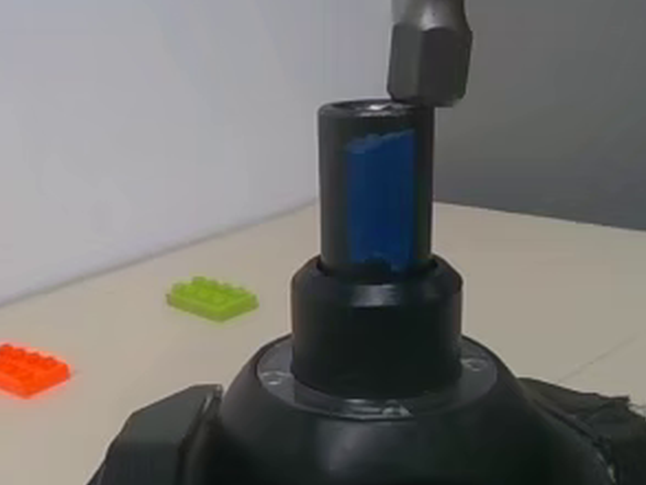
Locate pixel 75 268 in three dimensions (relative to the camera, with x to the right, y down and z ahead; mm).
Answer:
(-199, 22, 695)

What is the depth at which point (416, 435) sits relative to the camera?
76mm

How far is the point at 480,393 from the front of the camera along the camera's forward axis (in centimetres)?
8.1

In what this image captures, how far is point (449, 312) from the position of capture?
0.267ft

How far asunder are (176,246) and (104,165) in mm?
98

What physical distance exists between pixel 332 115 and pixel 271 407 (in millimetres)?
27

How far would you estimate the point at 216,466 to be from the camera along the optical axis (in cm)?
8.1

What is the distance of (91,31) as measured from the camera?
0.677 meters

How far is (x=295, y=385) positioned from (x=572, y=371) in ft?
1.255

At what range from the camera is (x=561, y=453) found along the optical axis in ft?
0.258

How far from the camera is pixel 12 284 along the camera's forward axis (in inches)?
26.07

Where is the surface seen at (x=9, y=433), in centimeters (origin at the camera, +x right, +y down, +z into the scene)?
(-16.5, 10.1, 44.4)

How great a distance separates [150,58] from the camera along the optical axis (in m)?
0.715

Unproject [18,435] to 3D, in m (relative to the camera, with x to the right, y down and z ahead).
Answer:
(-0.159, 0.101, 0.440)

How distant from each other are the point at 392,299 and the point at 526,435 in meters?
0.018

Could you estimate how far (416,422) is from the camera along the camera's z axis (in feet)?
0.252

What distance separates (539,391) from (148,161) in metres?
0.663

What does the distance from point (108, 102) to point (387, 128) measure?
0.649 metres
